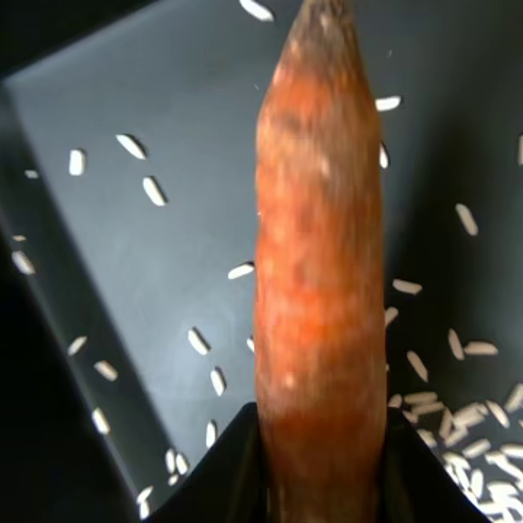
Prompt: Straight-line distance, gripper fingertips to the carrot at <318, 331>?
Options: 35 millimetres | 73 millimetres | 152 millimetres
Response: 35 millimetres

